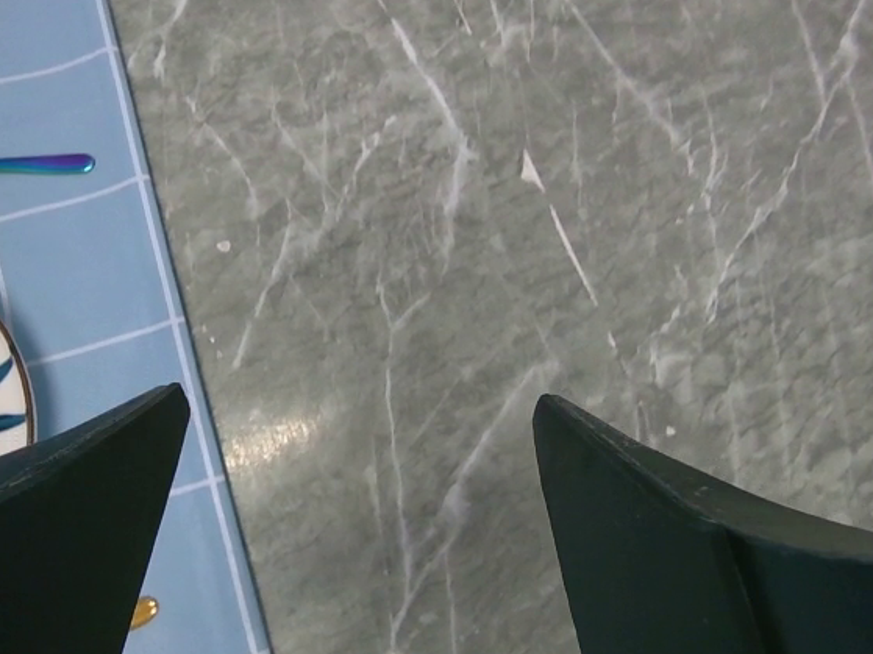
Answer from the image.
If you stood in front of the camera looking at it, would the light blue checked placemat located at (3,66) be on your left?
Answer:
no
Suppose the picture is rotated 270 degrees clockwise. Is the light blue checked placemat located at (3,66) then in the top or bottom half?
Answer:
bottom
